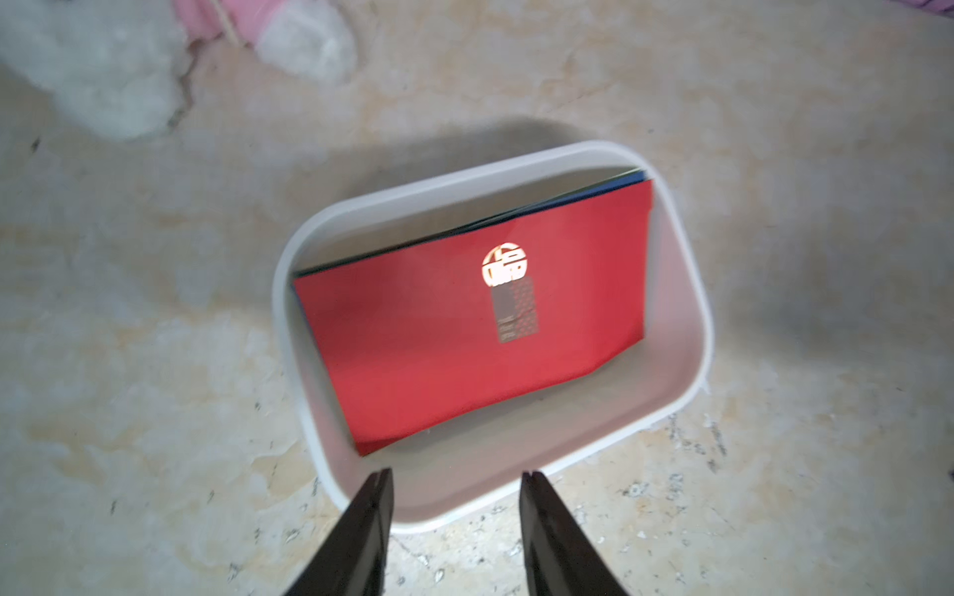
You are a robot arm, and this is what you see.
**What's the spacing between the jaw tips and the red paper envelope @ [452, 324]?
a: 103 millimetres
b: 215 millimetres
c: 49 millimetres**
a: 103 millimetres

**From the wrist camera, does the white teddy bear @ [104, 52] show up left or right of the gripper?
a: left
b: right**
a: left

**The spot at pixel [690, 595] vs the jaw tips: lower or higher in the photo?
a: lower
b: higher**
a: lower

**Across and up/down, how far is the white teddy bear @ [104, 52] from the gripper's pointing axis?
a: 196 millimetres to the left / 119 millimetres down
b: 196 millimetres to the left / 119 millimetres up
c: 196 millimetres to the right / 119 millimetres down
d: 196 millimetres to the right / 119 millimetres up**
b: 196 millimetres to the left / 119 millimetres up

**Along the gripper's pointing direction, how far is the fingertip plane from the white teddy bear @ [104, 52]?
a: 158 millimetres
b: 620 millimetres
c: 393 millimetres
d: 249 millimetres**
a: 158 millimetres

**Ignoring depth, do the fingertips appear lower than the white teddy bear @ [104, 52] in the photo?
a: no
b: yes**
b: yes

